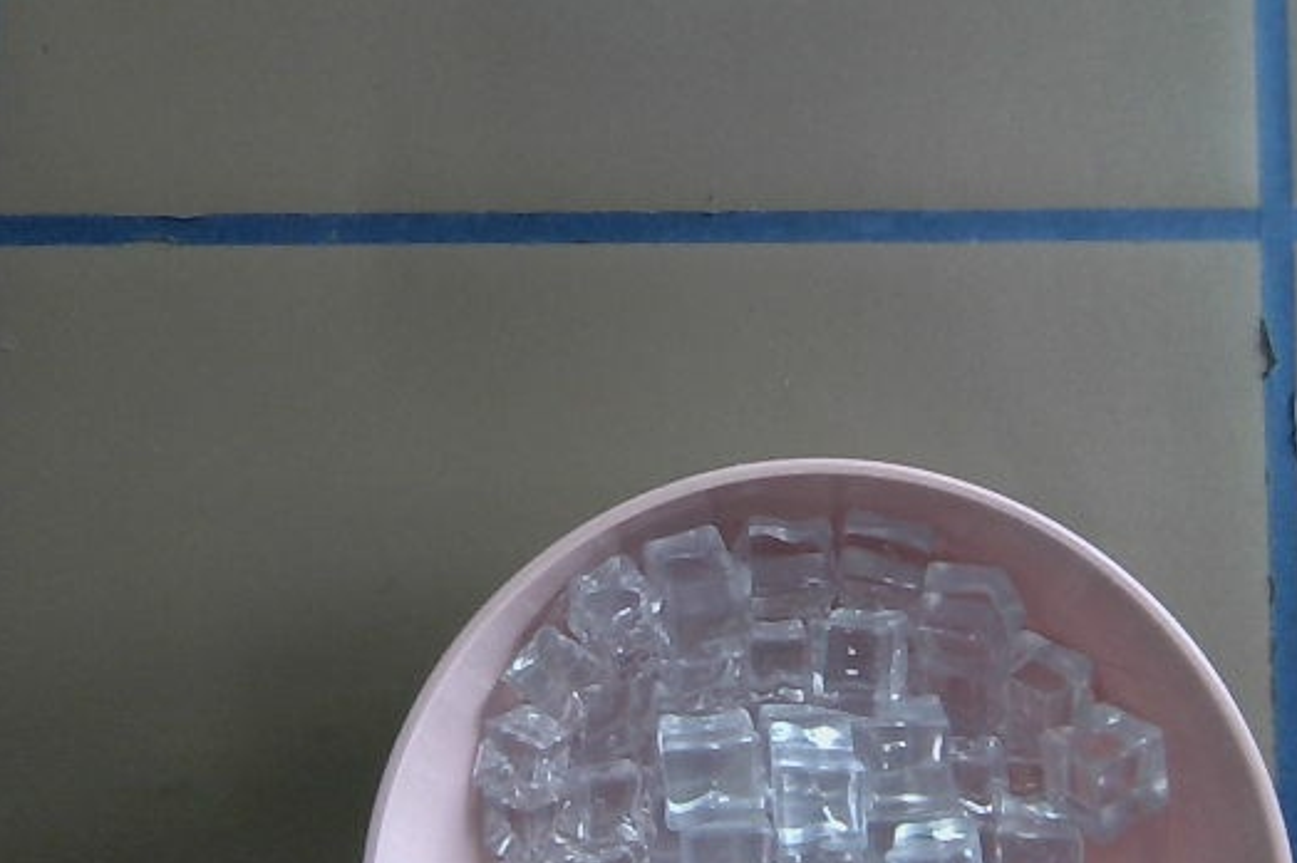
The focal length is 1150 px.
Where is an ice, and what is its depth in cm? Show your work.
Position in the image: (1107, 757)
Endpoints: (1054, 799), (1161, 737)
Apparent size = sqrt((1161 - 1054)^2 + (799 - 737)^2) = 124 px
Real size: about 3.2 cm
Distance = focal length * real size / apparent size = 1150 * 3.2 / 124 = 29.7 cm
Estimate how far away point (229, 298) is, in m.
0.359
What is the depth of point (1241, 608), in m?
0.346
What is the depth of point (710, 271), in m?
0.356
